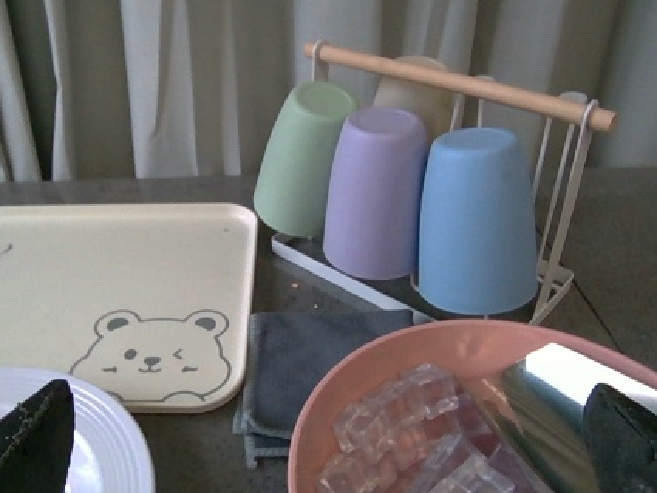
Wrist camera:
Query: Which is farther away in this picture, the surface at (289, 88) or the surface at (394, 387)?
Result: The surface at (289, 88).
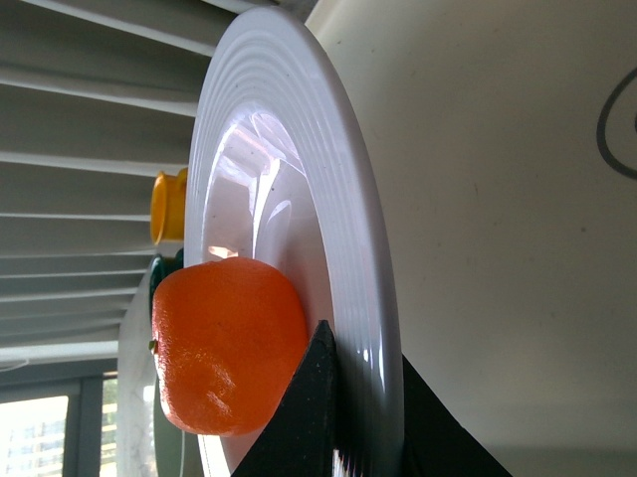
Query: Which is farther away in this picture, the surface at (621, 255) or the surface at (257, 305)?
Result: The surface at (257, 305).
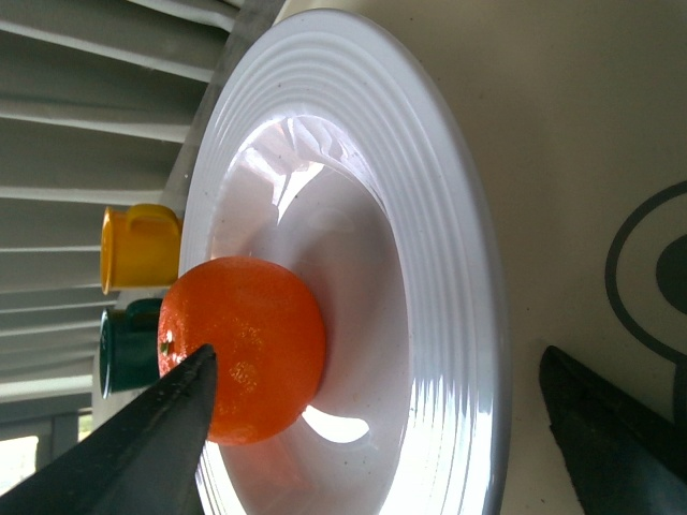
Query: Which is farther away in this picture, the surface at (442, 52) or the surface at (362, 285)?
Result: The surface at (362, 285).
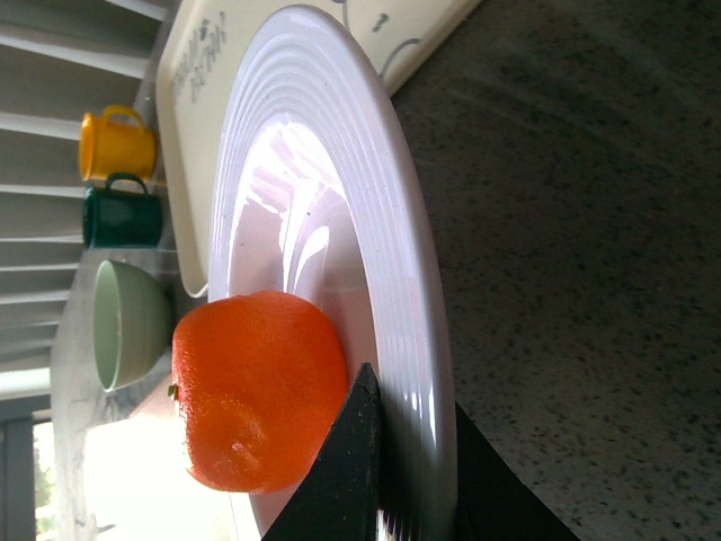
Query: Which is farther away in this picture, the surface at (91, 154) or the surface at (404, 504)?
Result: The surface at (91, 154).
